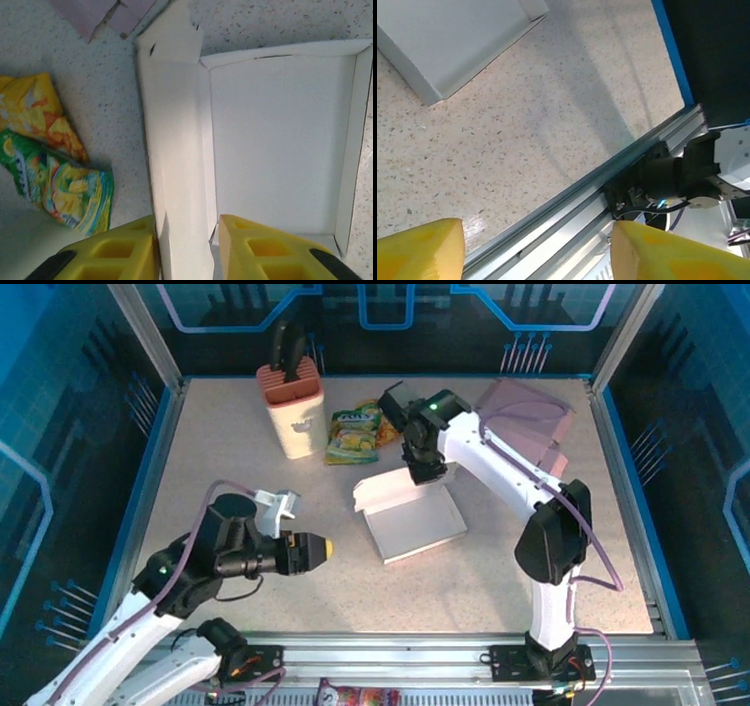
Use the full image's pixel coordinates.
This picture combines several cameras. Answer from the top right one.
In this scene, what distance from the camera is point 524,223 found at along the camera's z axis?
378 millimetres

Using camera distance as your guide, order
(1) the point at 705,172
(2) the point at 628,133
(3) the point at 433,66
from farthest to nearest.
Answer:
(2) the point at 628,133 → (1) the point at 705,172 → (3) the point at 433,66

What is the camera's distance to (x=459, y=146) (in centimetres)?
32.9

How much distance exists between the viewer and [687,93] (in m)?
0.781

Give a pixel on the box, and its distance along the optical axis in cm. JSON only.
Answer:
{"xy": [441, 5], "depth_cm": 33.3}

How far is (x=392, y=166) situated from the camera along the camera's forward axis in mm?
279

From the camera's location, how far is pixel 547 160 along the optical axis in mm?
415

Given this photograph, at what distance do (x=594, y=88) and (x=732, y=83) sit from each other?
1.270 feet

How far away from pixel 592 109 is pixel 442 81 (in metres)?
0.238

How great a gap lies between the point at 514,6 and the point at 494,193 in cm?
22.8

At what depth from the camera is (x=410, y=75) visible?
0.922ft

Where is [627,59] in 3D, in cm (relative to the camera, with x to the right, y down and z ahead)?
(10.9, -13.9, 58.7)

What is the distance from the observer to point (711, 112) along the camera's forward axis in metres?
0.779

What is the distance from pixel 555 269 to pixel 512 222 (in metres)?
0.085

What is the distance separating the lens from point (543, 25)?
1.452 ft

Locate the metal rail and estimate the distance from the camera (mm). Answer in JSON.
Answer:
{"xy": [602, 201], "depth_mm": 483}

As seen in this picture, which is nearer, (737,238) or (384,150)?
(384,150)

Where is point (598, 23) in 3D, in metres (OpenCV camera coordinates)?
(0.056, -0.188, 0.539)

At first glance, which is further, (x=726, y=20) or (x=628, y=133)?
(x=726, y=20)
